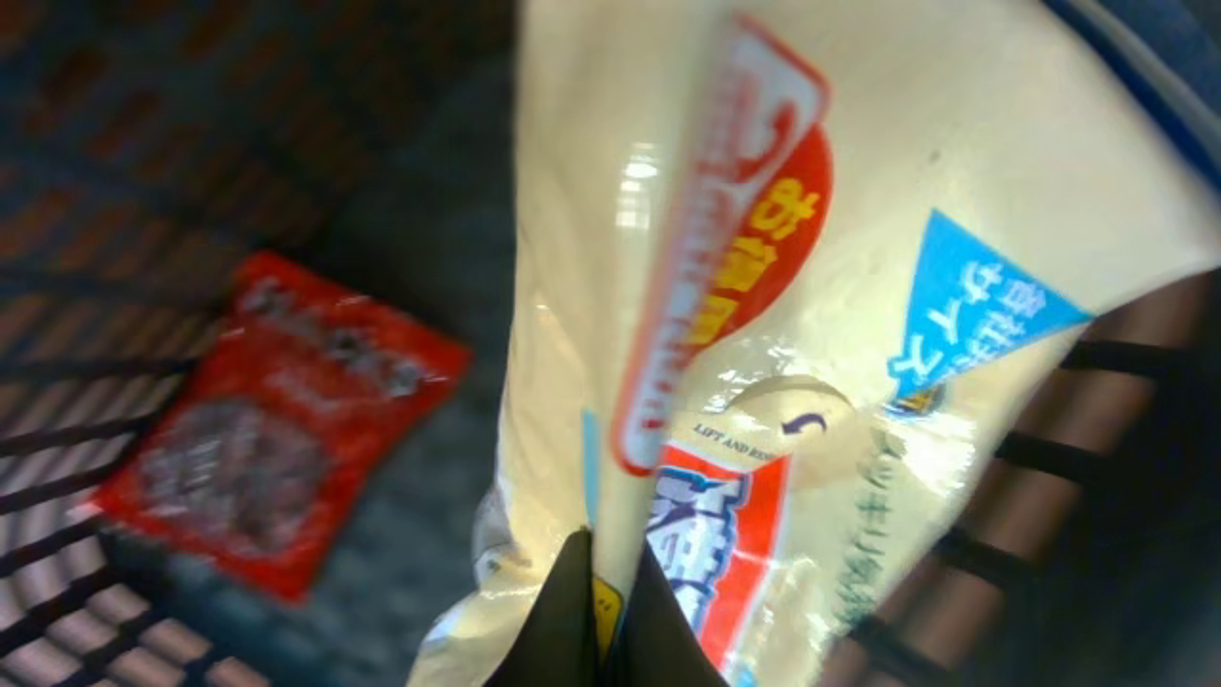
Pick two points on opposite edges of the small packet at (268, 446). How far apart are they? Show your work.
Actual span ≈ 15.1 cm
Endpoints: (199, 554), (365, 298)
Apparent span = √((365 − 199)² + (554 − 298)²) = 305 px
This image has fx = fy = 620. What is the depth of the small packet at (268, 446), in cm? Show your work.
Depth = focal length × actual span / apparent span = 620 × 15.1 / 305 = 30.7 cm
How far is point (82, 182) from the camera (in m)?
0.17
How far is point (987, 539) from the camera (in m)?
0.18
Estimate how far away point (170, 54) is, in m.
0.16
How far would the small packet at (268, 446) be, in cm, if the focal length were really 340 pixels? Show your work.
Depth = focal length × actual span / apparent span = 340 × 15.1 / 305 = 16.8 cm
